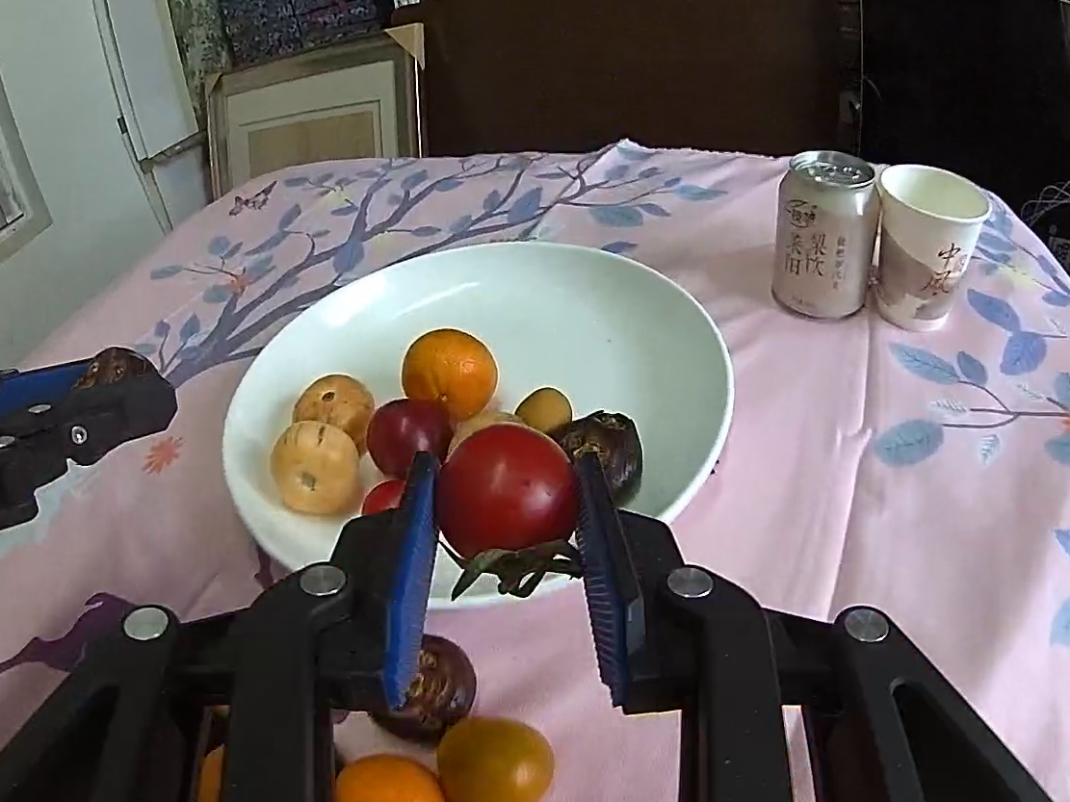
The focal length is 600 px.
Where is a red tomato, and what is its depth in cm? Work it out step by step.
Pixel: (507, 487)
Opposite edges: (492, 426), (514, 549)
Span in the image = sqrt((514 - 492)**2 + (549 - 426)**2) = 125 px
Physical span ~ 2.5 cm
Distance from the camera = focal length * physical span / span in the image = 600 * 2.5 / 125 = 12.0 cm
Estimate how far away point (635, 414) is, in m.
0.287
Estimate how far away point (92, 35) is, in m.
1.041
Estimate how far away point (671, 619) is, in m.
0.072
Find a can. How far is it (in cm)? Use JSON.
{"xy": [828, 204], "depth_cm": 28.9}
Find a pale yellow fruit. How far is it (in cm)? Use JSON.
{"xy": [314, 461], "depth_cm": 24.2}
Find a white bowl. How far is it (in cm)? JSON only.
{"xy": [587, 322], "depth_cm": 34.7}
